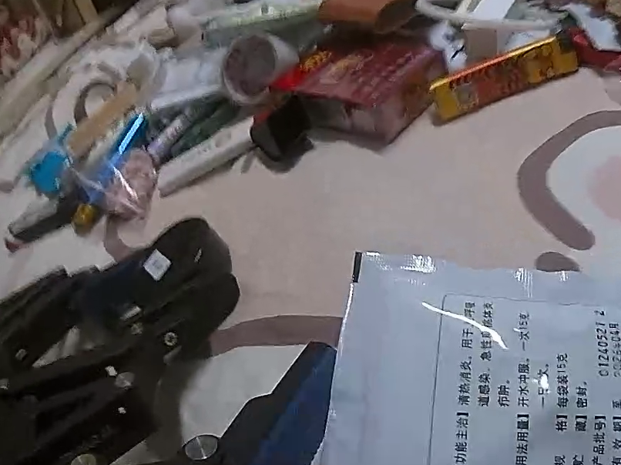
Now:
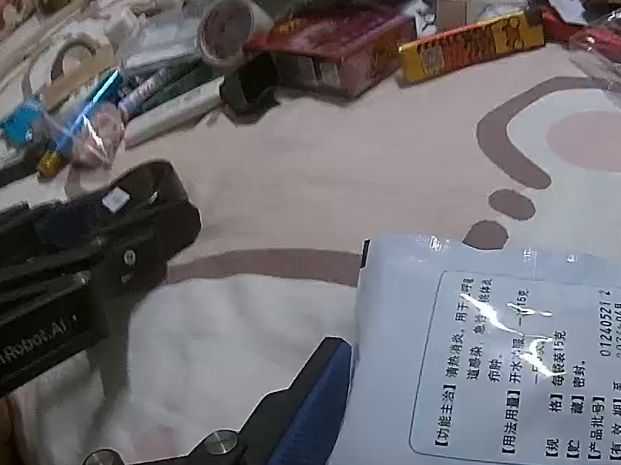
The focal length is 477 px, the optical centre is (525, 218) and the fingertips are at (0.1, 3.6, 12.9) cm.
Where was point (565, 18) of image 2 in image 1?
[598, 44]
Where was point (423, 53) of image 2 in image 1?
[455, 89]
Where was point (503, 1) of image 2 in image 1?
[532, 26]
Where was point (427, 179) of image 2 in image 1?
[472, 240]
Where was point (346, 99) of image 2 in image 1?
[381, 143]
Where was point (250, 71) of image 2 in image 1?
[279, 119]
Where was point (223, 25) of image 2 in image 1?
[246, 61]
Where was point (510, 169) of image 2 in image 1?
[553, 228]
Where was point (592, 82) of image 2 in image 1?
out of view
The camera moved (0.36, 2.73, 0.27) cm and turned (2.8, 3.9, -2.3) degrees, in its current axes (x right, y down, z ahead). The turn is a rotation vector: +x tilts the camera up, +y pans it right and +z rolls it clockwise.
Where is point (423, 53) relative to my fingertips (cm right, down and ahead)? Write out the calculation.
Match in image 1: (455, 89)
Lens distortion: too large to triangulate
Estimated depth ≈ 21.3 cm
Right of the camera ≈ -4.8 cm
Down from the camera ≈ -7.8 cm
Offset = (right, down, depth) - fingertips = (-4.8, -7.8, 21.3) - (0.1, 3.6, 12.9) = (-4.9, -11.4, 8.4) cm
Between the fingers? no
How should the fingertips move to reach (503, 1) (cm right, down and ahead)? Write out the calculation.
Match in image 1: (532, 26)
Lens distortion: too large to triangulate
Estimated depth ≈ 23.4 cm
Right of the camera ≈ -1.1 cm
Down from the camera ≈ -11.5 cm
Offset = (right, down, depth) - fingertips = (-1.1, -11.5, 23.4) - (0.1, 3.6, 12.9) = (-1.2, -15.1, 10.5) cm
Between the fingers? no
